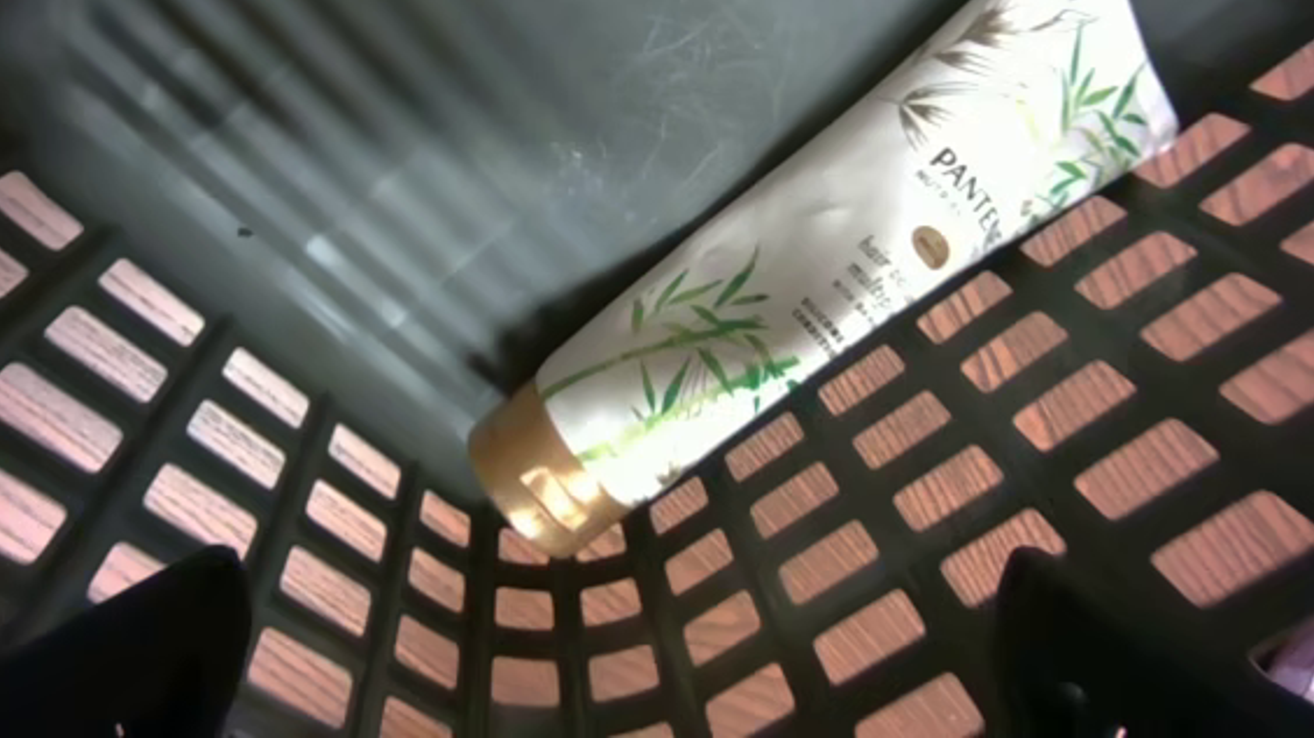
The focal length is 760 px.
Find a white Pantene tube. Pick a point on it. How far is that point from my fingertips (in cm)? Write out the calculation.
Where the fingertips would meet: at (600, 588), depth: about 9.5 cm
White Pantene tube: at (1016, 117), depth: about 18.5 cm
Ahead = object depth - fingertip depth = 18.5 - 9.5 = 9.0 cm
Right of the fingertips: about 10.1 cm
Down from the fingertips: about -8.4 cm
Straight-line distance = sqrt(ahead^2 + right^2 + down^2) = sqrt(9.0^2 + 10.1^2 + (-8.4)^2) = 15.9 cm
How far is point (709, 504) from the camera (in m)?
0.238
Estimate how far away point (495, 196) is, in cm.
21.6
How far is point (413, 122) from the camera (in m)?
0.204
